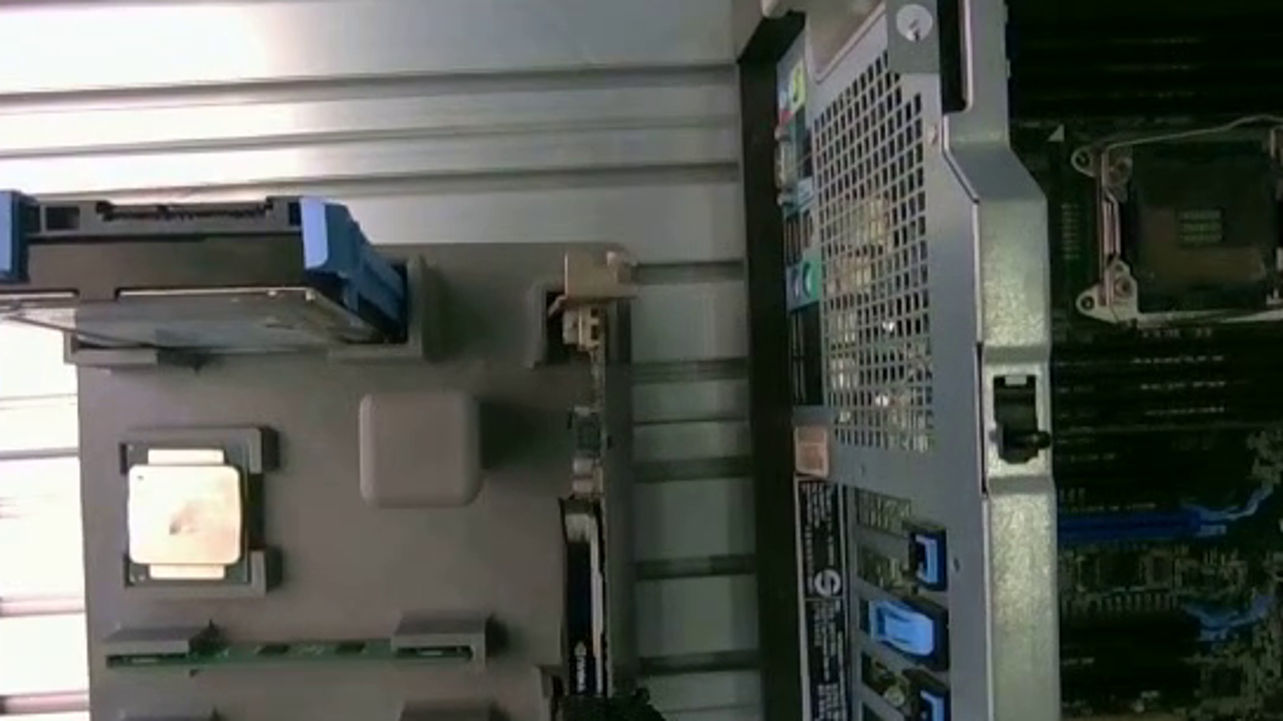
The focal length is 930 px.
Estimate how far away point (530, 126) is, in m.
0.37
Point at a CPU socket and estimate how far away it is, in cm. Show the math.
Pixel: (1204, 208)
Edge pixels: (1192, 132), (1198, 318)
Apparent span = √((1198 - 1192)² + (318 - 132)²) = 186 px
Real span ≈ 7.2 cm
Depth = focal length × real span / apparent span = 930 × 7.2 / 186 = 36.0 cm
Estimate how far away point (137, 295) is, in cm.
21.6
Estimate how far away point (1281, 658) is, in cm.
36.7
